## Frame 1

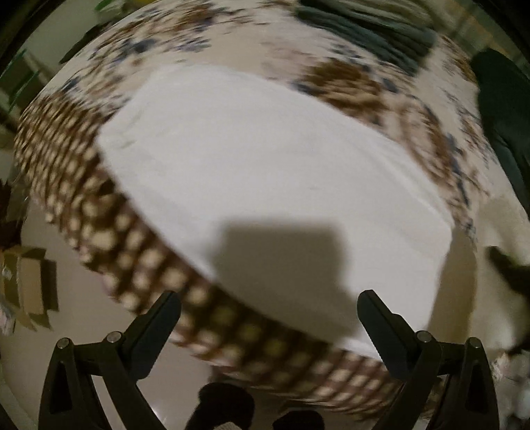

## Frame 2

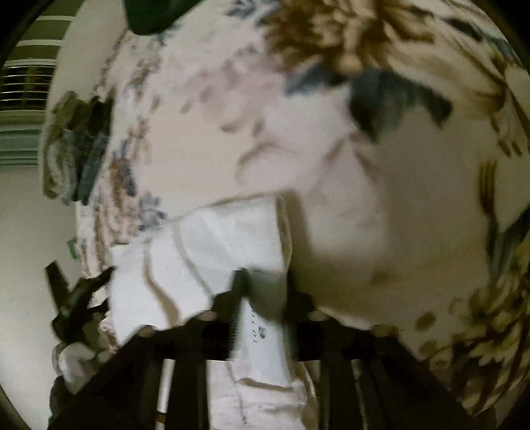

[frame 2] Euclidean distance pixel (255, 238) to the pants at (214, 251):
35 mm
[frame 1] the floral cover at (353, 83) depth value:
263 mm
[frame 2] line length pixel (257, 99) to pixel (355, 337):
154 mm
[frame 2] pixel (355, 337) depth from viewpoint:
60 mm
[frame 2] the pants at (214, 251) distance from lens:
132 mm
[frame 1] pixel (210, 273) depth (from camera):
178 mm
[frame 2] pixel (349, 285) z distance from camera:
100 mm
